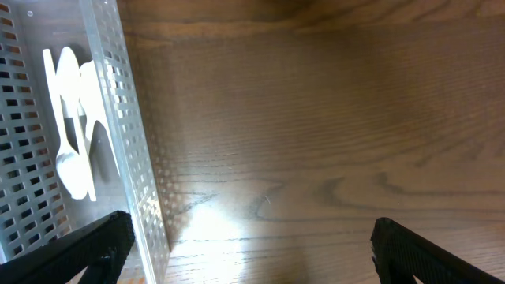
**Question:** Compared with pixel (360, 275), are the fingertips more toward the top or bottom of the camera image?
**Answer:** top

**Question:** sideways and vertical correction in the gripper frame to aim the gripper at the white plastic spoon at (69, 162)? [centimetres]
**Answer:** left 20.2 cm, down 6.8 cm

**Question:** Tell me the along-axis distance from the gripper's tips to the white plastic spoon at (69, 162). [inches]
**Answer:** about 6.8 in

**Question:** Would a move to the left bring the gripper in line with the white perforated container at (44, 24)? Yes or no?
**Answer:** yes

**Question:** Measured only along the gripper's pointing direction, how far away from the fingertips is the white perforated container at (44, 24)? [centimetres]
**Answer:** about 22.4 cm

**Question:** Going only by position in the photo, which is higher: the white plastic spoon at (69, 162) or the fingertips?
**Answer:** the white plastic spoon at (69, 162)

